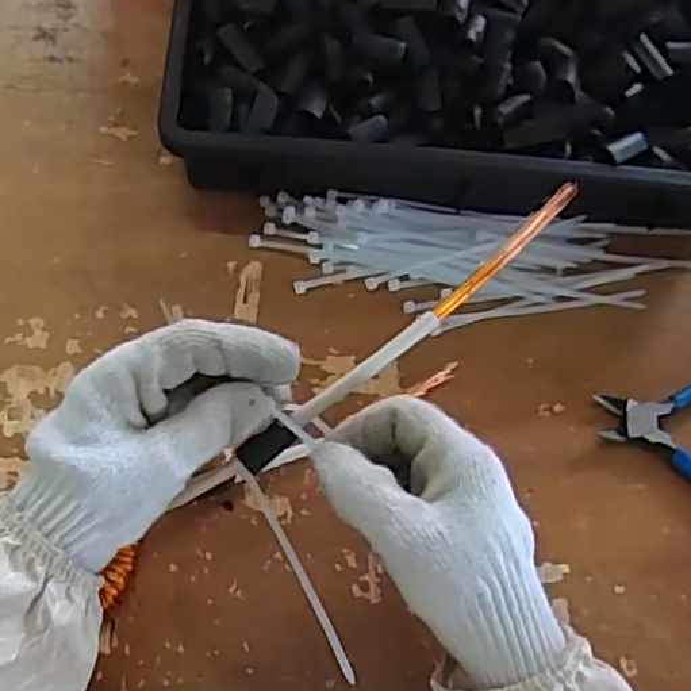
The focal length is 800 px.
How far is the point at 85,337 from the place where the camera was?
0.47m

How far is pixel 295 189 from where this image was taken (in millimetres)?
508

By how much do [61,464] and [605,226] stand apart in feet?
1.25

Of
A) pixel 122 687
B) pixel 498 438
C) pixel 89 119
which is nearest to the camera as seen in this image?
pixel 122 687

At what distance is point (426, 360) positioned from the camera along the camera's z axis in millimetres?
494

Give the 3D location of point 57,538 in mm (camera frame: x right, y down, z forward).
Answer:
(-119, 80, 315)

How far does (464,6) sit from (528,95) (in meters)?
0.07

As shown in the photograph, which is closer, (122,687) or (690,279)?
(122,687)

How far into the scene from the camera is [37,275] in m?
0.48

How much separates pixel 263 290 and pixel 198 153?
0.09 m

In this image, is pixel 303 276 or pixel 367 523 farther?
pixel 303 276

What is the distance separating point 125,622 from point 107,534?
106 millimetres

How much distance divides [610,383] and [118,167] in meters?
0.34

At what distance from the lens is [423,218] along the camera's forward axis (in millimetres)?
523

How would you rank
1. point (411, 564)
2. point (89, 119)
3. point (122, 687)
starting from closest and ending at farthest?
point (411, 564) < point (122, 687) < point (89, 119)

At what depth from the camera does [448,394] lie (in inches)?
19.06

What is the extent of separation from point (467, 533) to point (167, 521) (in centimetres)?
18.0

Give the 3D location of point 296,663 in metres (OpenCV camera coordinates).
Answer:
(-0.026, 0.168, 0.409)

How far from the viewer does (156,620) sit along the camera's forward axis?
408 mm

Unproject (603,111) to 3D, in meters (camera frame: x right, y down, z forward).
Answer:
(0.150, -0.136, 0.512)

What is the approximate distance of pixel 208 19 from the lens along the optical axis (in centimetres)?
50.1

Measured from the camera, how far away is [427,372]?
490mm
